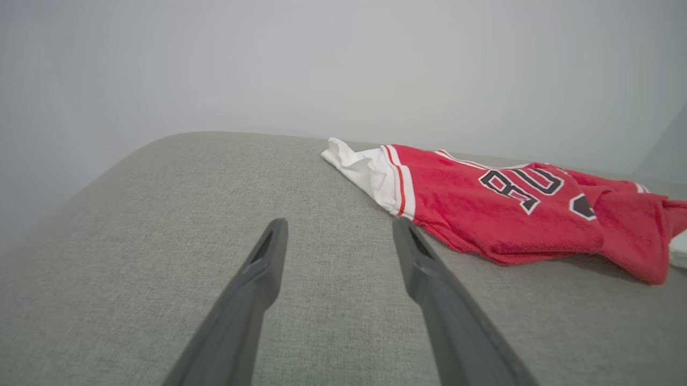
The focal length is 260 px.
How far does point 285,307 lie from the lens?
0.607 feet

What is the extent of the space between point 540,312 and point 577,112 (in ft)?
1.727

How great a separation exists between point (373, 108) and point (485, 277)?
0.383 meters

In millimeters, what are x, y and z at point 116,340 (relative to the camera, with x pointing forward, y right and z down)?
(164, -145, 100)

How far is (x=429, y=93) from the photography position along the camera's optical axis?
1.636 ft

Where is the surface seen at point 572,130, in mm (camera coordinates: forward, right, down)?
(540, 486, -117)

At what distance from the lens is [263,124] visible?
546mm

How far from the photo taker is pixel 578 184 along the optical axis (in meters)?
0.246

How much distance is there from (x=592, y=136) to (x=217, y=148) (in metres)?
0.737

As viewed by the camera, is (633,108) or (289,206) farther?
(633,108)

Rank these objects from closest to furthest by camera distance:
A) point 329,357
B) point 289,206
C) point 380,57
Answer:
point 329,357
point 289,206
point 380,57

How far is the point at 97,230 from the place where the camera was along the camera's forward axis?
0.793 feet

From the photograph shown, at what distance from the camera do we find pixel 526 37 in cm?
44.5

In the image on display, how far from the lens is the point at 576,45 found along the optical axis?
1.484 feet

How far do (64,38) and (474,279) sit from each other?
2.556ft

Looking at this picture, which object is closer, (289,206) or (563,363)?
(563,363)

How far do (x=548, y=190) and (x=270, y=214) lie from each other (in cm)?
26.2

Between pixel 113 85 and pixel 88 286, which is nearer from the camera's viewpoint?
pixel 88 286

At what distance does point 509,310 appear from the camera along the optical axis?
0.625ft

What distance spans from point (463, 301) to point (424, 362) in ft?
0.417

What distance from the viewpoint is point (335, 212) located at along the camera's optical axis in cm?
26.4

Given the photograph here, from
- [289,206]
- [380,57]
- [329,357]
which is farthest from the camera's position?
[380,57]

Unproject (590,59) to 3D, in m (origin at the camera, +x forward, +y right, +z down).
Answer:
(0.464, 0.458, -0.234)
